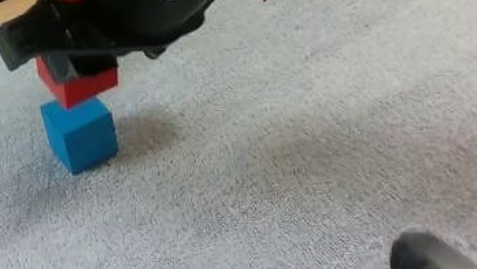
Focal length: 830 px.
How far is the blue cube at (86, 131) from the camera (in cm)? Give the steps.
Physical size ≈ 5.0 cm
Opposite edges: (49, 142), (112, 124)
Apparent size = √((112 - 49)² + (142 - 124)²) = 66 px
Distance from the camera = focal length × physical size / apparent size = 830 × 5.0 / 66 = 62.9 cm
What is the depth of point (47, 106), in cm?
61.7
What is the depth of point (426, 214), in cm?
54.0
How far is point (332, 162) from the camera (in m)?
0.59
